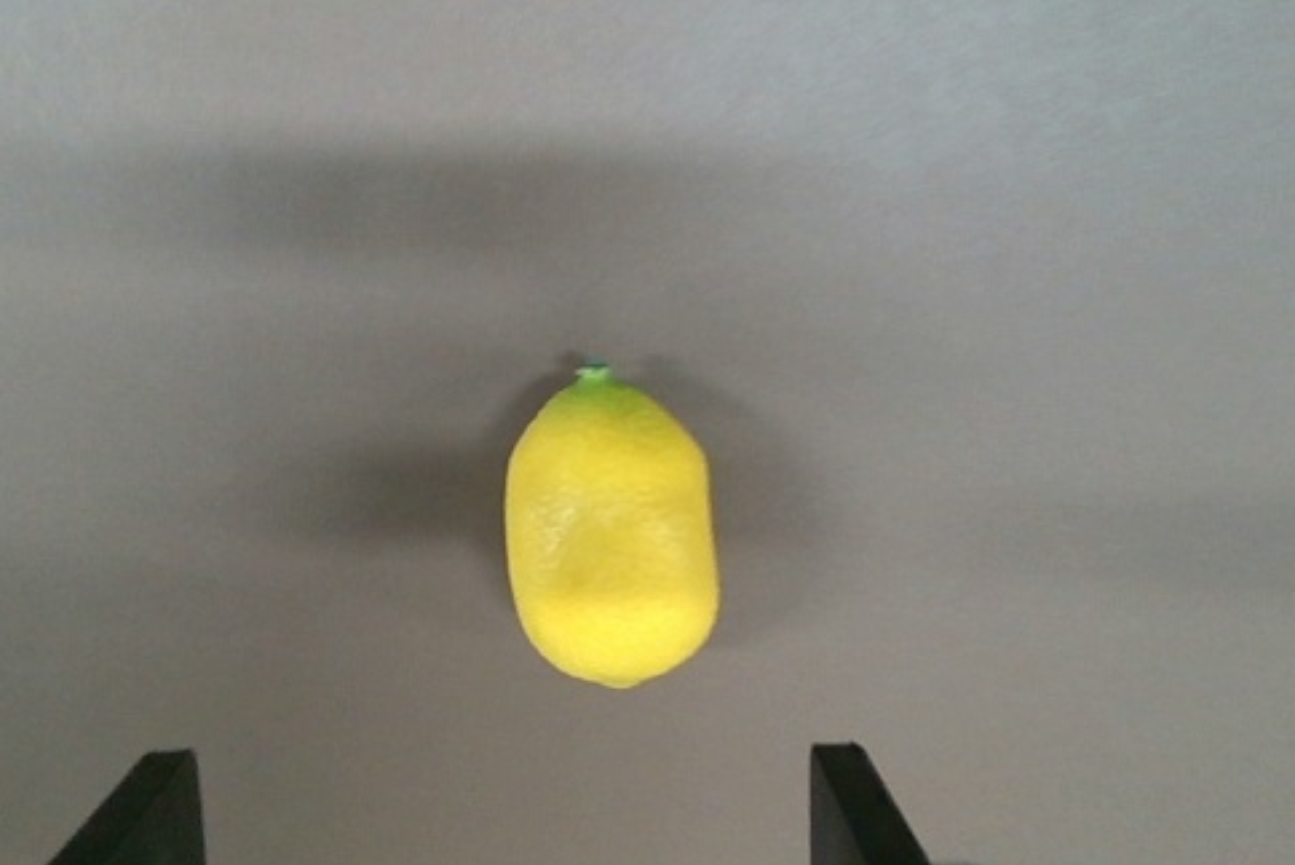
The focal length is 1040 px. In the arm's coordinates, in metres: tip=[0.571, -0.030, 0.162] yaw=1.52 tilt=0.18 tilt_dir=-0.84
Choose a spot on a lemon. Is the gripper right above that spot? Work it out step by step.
Lemon: at (608, 504)
Going straight down, the gripper lands at: (584, 511)
Gap right in the picture ≈ 0.006 m
Gap up in the picture ≈ 0.001 m
Picture right, in the arm's axes = (cos(yaw), sin(yaw)) = (cos(1.52), sin(1.52)) = (0.051, 0.999)
Picture up, in the arm's axes = (-sin(yaw), cos(yaw)) = (-0.999, 0.051)
Move = gap right × picture right + gap up × picture up = 0.006 × (0.051, 0.999) + 0.001 × (-0.999, 0.051) = (-0.001, 0.006) m
Goal = tip + move = (0.571, -0.030) + (-0.001, 0.006) = (0.570, -0.024) m
Distance to move = √((-0.001)² + 0.006²) = 0.006 m
Lined up (within 0.02 m)? 0.006 < 0.02, so yes
